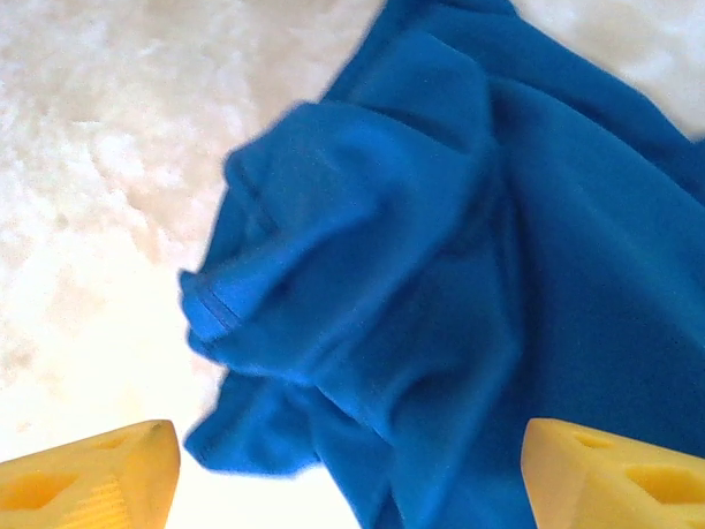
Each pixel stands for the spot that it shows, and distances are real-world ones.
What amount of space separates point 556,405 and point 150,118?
0.888 ft

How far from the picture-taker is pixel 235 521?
210mm

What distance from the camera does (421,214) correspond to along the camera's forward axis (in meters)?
0.14

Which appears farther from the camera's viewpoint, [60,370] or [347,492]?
[60,370]

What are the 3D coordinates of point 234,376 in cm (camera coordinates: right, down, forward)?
(-5.4, 5.1, 20.7)

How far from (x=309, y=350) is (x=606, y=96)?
0.555 feet

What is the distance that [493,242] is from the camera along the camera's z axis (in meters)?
0.15

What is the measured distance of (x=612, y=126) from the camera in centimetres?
19.7

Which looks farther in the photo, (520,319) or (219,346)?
(219,346)

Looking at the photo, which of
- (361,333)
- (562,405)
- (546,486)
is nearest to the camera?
(546,486)

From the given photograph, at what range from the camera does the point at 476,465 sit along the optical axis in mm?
138

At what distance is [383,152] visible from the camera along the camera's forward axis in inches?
5.65

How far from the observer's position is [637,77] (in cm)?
22.2

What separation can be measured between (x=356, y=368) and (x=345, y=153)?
0.238 feet

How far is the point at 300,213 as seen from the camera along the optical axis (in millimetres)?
156

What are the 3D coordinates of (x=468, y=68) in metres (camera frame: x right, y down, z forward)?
(0.041, -0.069, 0.160)

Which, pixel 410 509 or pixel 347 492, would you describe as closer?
pixel 410 509

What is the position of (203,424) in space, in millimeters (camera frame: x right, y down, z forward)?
(-68, 73, 203)

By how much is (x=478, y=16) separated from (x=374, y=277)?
15.6cm

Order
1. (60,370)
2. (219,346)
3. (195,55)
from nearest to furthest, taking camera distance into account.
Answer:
(219,346), (60,370), (195,55)

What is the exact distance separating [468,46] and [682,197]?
0.398 ft

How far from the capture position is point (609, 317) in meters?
0.13

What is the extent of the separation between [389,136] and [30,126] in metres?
0.28
